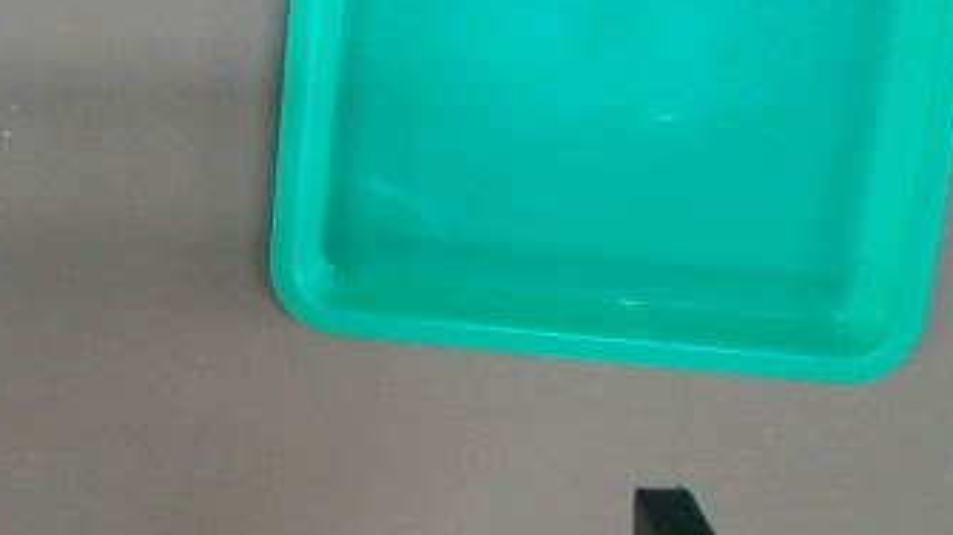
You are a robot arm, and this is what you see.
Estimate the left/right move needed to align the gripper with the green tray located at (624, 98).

right: 13.9 centimetres

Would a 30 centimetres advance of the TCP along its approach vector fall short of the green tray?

yes

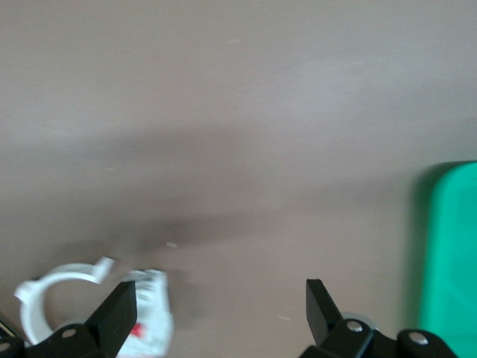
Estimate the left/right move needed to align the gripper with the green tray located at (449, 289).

right: 25.4 centimetres

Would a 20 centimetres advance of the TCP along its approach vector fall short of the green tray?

no

